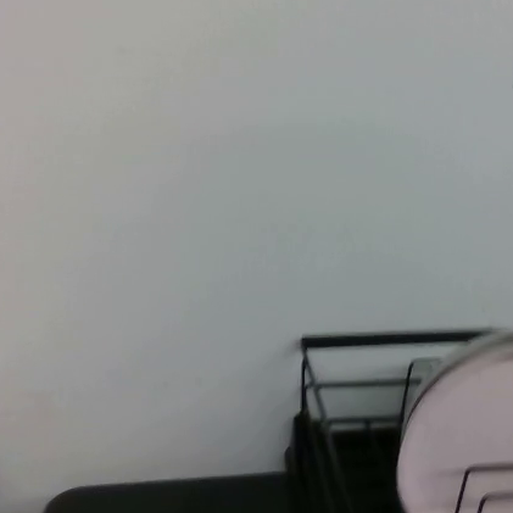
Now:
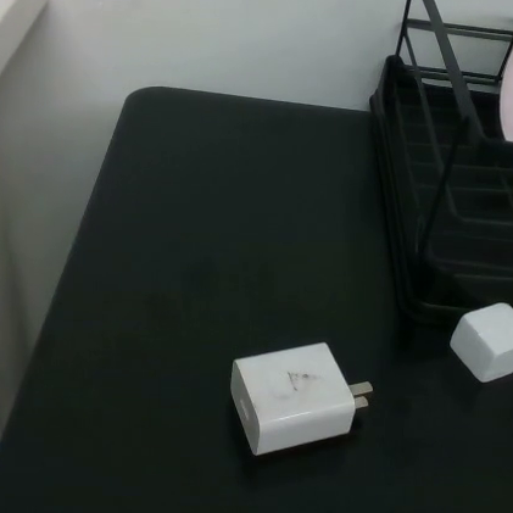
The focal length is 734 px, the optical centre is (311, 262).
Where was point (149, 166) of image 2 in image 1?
out of view
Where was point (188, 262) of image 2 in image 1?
out of view
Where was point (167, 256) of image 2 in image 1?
out of view
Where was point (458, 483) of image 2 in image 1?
out of view
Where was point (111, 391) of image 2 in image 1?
out of view
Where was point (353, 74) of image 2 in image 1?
[266, 434]
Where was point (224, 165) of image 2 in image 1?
out of view
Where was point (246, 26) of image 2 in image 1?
[158, 412]
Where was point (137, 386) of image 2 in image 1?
out of view
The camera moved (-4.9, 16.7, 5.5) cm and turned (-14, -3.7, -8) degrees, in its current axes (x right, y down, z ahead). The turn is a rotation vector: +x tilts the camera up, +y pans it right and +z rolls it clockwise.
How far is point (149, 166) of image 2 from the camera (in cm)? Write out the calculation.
In image 1: out of view, so can't triangulate
Depth ≈ 56.7 cm
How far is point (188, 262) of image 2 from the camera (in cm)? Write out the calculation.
In image 1: out of view, so can't triangulate
Depth ≈ 48.3 cm
